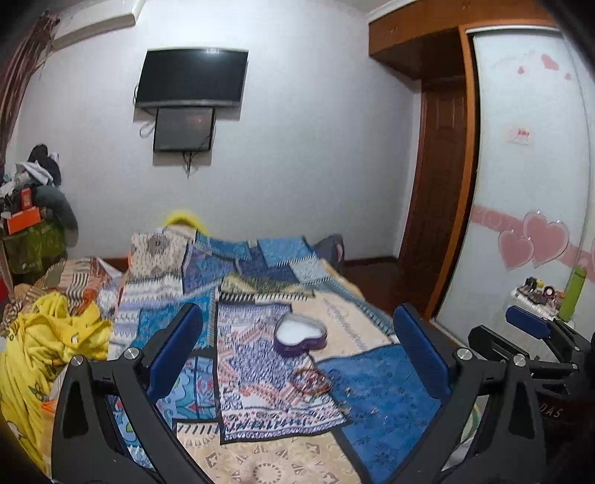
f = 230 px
For this image, determine the depth of the open purple heart-shaped box at [300, 337]. Report lengths in m.

0.41 m

By how much does the camera's distance to the surface at [401, 67] exceed its distance to the surface at [114, 280], in m?

0.90 m

Would you say the surface at [285, 118] or the surface at [131, 146] is farther from the camera?

The surface at [285, 118]

